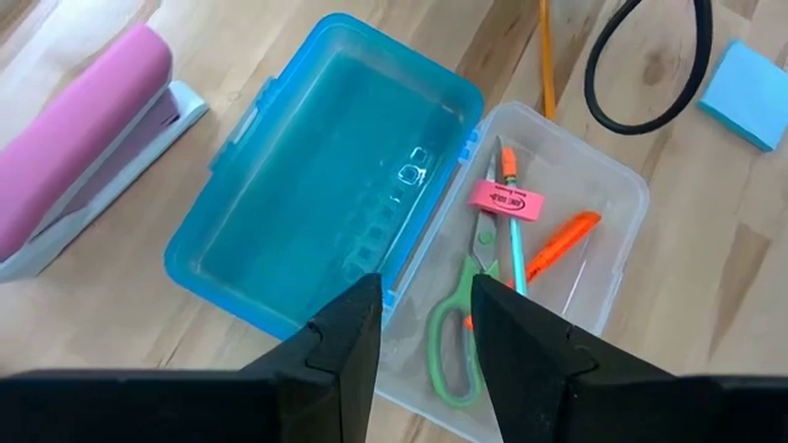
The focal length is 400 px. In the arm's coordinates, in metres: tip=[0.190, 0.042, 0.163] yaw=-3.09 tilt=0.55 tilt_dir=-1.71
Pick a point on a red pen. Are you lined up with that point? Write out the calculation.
Red pen: at (555, 241)
Spot straight below the gripper: (387, 300)
Gap right in the picture ≈ 0.131 m
Gap up in the picture ≈ 0.043 m
Picture right, in the arm's axes = (cos(yaw), sin(yaw)) = (cos(-3.09), sin(-3.09)) = (-0.999, -0.052)
Picture up, in the arm's axes = (-sin(yaw), cos(yaw)) = (0.052, -0.999)
Move = gap right · picture right + gap up · picture up = 0.131 · (-0.999, -0.052) + 0.043 · (0.052, -0.999) = (-0.129, -0.050) m
Target = tip + move = (0.190, 0.042) + (-0.129, -0.050) = (0.061, -0.008) m
Length of the move = √((-0.129)² + (-0.050)²) = 0.138 m
Lined up (within 0.02 m)? 0.138 ≥ 0.02, so no
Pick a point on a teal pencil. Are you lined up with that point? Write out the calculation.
Teal pencil: at (515, 251)
Spot straight below the gripper: (387, 300)
Gap right in the picture ≈ 0.097 m
Gap up in the picture ≈ 0.035 m
Picture right, in the arm's axes = (cos(yaw), sin(yaw)) = (cos(-3.09), sin(-3.09)) = (-0.999, -0.052)
Picture up, in the arm's axes = (-sin(yaw), cos(yaw)) = (0.052, -0.999)
Move = gap right · picture right + gap up · picture up = 0.097 · (-0.999, -0.052) + 0.035 · (0.052, -0.999) = (-0.095, -0.040) m
Target = tip + move = (0.190, 0.042) + (-0.095, -0.040) = (0.095, 0.002) m
Length of the move = √((-0.095)² + (-0.040)²) = 0.103 m
Lined up (within 0.02 m)? 0.103 ≥ 0.02, so no
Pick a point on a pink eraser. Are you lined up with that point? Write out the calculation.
Pink eraser: at (505, 198)
Spot straight below the gripper: (387, 300)
Gap right in the picture ≈ 0.090 m
Gap up in the picture ≈ 0.073 m
Picture right, in the arm's axes = (cos(yaw), sin(yaw)) = (cos(-3.09), sin(-3.09)) = (-0.999, -0.052)
Picture up, in the arm's axes = (-sin(yaw), cos(yaw)) = (0.052, -0.999)
Move = gap right · picture right + gap up · picture up = 0.090 · (-0.999, -0.052) + 0.073 · (0.052, -0.999) = (-0.086, -0.078) m
Target = tip + move = (0.190, 0.042) + (-0.086, -0.078) = (0.104, -0.036) m
Length of the move = √((-0.086)² + (-0.078)²) = 0.116 m
Lined up (within 0.02 m)? 0.116 ≥ 0.02, so no
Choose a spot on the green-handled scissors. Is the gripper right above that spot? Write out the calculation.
Green-handled scissors: at (458, 339)
Spot straight below the gripper: (387, 300)
Gap right in the picture ≈ 0.056 m
Gap up in the picture ≈ -0.028 m
Picture right, in the arm's axes = (cos(yaw), sin(yaw)) = (cos(-3.09), sin(-3.09)) = (-0.999, -0.052)
Picture up, in the arm's axes = (-sin(yaw), cos(yaw)) = (0.052, -0.999)
Move = gap right · picture right + gap up · picture up = 0.056 · (-0.999, -0.052) + (-0.028) · (0.052, -0.999) = (-0.057, 0.025) m
Target = tip + move = (0.190, 0.042) + (-0.057, 0.025) = (0.133, 0.067) m
Length of the move = √((-0.057)² + 0.025²) = 0.062 m
Lined up (within 0.02 m)? 0.062 ≥ 0.02, so no
